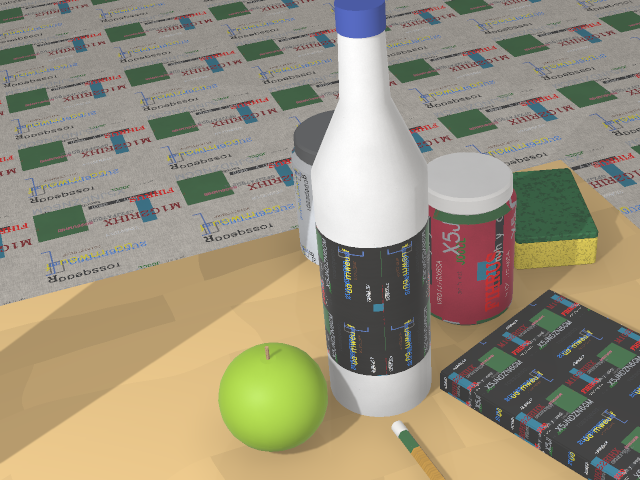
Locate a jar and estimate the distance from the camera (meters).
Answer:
[470, 237], 0.761 meters

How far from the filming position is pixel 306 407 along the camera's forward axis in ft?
2.250

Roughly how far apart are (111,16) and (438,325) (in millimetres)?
2602

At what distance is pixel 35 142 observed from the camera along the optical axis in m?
2.548

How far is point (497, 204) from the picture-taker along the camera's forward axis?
0.755 meters

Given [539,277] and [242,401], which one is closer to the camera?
[242,401]

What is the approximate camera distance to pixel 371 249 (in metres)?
0.656

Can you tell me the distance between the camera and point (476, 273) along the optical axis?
78.0cm

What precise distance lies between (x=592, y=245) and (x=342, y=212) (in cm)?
30.2

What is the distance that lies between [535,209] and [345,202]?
0.298 metres

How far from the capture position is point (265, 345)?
0.711m

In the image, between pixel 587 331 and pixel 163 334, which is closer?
pixel 587 331

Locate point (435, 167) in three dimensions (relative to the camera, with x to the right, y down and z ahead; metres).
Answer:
(0.089, -0.056, 0.786)

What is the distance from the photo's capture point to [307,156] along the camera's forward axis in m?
0.833

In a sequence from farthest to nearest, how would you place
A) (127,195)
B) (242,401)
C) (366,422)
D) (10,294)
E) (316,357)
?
(127,195) → (10,294) → (316,357) → (366,422) → (242,401)

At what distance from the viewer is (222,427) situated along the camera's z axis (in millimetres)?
744

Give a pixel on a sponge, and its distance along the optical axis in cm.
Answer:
(552, 221), 86.8 cm

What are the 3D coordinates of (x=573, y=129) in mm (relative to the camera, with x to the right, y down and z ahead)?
(594, -259, 2399)

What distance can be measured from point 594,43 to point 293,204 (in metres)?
1.071
